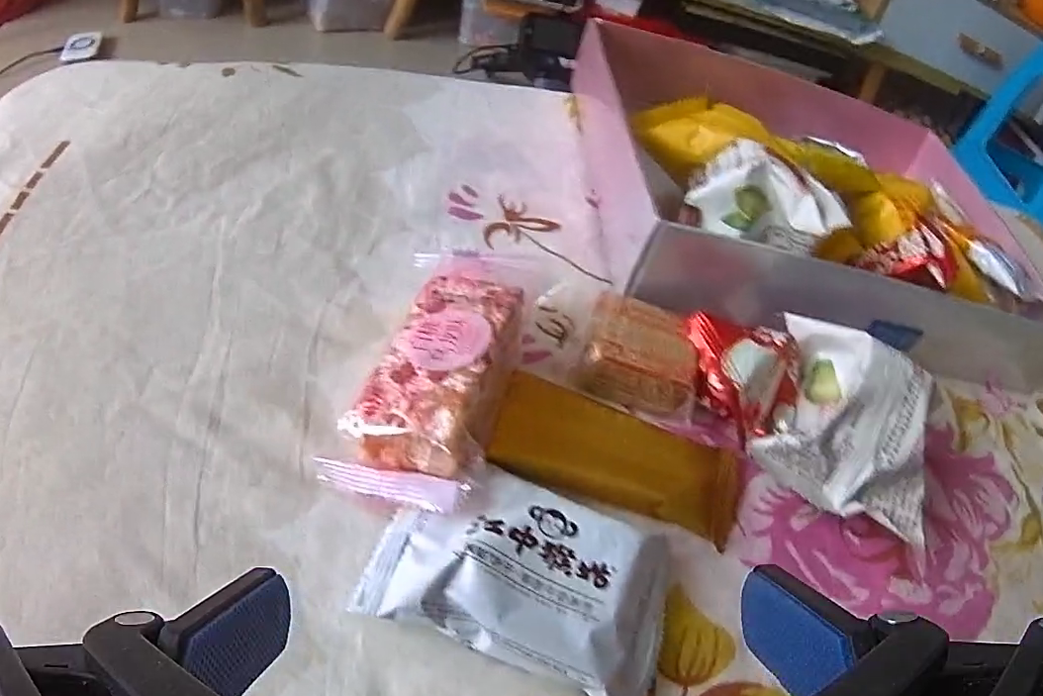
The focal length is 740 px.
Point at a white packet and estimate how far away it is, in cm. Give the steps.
Pixel: (531, 579)
Endpoints: (391, 525), (660, 637)
Apparent size = sqrt((660 - 391)**2 + (637 - 525)**2) = 291 px
Actual size ~ 8.3 cm
Distance from the camera = focal length * actual size / apparent size = 740 * 8.3 / 291 = 21.1 cm
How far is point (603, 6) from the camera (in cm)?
105.3
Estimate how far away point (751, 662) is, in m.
0.210
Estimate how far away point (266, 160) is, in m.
0.306
